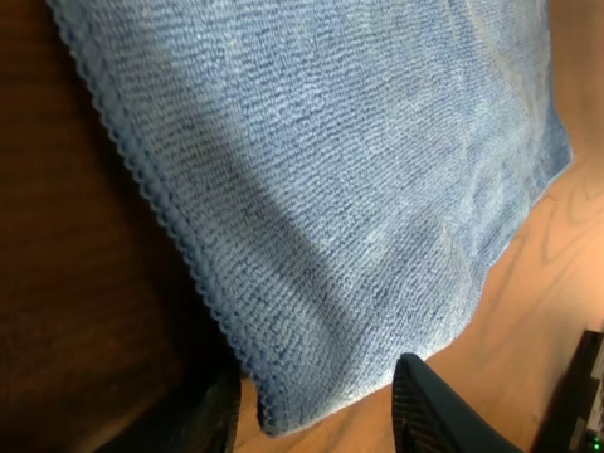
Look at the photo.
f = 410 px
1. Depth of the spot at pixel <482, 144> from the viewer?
Looks like 19.3 centimeters.
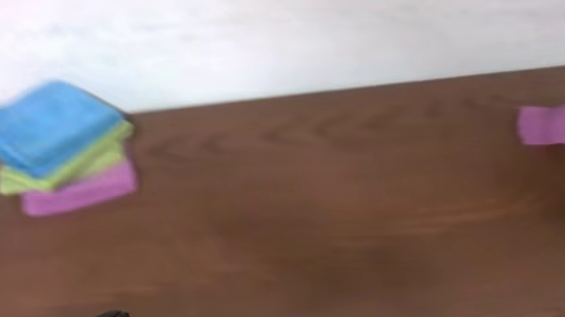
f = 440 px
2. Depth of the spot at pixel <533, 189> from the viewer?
Looks like 75.5 centimeters.
